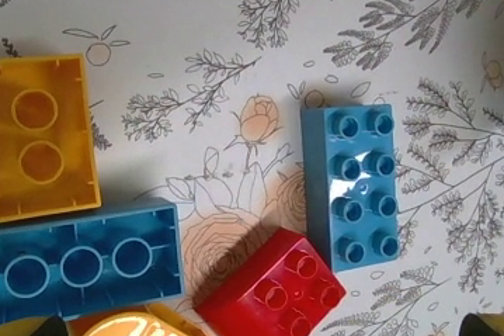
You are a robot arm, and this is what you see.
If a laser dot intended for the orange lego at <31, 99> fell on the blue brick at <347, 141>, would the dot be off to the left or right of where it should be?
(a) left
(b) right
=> b
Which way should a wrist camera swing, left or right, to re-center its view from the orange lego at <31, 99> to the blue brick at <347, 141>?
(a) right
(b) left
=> a
